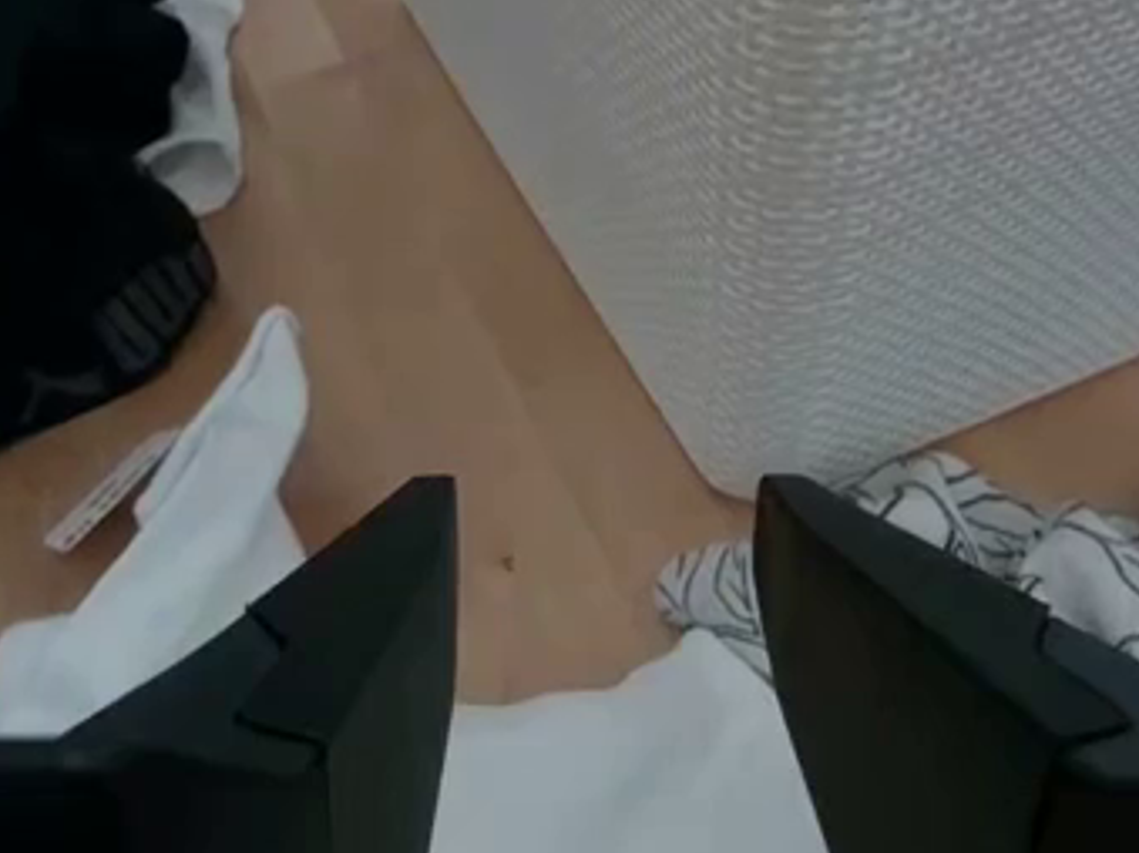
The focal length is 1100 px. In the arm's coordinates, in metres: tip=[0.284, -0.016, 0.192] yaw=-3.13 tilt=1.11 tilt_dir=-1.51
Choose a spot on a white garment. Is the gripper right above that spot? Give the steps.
White garment: at (230, 579)
Going straight down, the gripper lands: below the picture
Gap right in the picture ≈ -0.100 m
Gap up in the picture ≈ 0.086 m
Picture right, in the arm's axes = (cos(yaw), sin(yaw)) = (cos(-3.13), sin(-3.13)) = (-1.000, -0.012)
Picture up, in the arm's axes = (-sin(yaw), cos(yaw)) = (0.012, -1.000)
Move = gap right × picture right + gap up × picture up = -0.100 × (-1.000, -0.012) + 0.086 × (0.012, -1.000) = (0.101, -0.085) m
Goal = tip + move = (0.284, -0.016) + (0.101, -0.085) = (0.385, -0.101) m
Distance to move = √(0.101² + (-0.085)²) = 0.132 m
Lined up (within 0.02 m)? 0.132 ≥ 0.02, so no
